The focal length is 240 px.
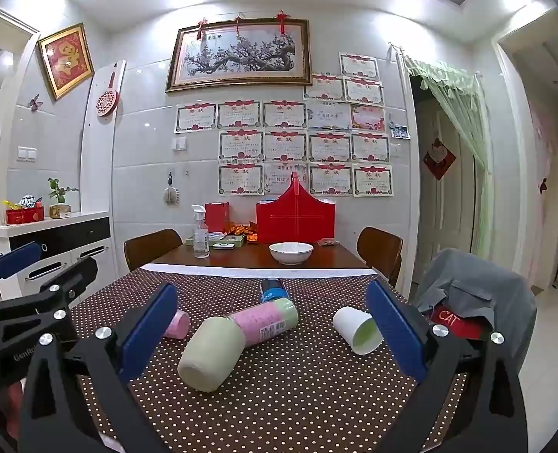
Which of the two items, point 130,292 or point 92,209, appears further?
point 92,209

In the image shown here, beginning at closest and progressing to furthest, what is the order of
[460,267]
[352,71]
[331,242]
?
[460,267], [331,242], [352,71]

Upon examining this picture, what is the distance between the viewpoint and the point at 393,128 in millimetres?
1335

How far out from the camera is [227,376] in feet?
0.895

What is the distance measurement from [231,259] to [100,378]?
2.926 ft

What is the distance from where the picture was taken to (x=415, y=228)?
4.679ft

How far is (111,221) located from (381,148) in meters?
1.916

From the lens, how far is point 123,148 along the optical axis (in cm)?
132.9

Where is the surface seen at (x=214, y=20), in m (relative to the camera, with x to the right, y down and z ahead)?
(-0.458, -1.497, 1.186)

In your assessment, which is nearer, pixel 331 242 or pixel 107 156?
pixel 331 242

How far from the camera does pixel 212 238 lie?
3.830ft

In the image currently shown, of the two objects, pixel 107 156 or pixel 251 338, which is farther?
pixel 107 156

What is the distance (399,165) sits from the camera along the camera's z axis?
1370 mm

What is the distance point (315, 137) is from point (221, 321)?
1.260m

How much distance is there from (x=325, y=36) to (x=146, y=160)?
150.8cm

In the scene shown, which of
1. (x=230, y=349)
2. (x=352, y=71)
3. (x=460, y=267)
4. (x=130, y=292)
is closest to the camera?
(x=230, y=349)

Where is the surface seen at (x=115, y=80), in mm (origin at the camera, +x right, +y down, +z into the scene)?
(-1240, -1091, 1214)

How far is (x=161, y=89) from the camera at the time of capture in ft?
4.175

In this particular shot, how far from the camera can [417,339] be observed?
0.067 metres

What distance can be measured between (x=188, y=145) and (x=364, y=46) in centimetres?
141.4

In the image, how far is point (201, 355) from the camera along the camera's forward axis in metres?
0.261

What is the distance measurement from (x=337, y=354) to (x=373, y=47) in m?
1.842

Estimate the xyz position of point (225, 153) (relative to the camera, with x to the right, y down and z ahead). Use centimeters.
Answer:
(-32.3, -43.7, 135.3)
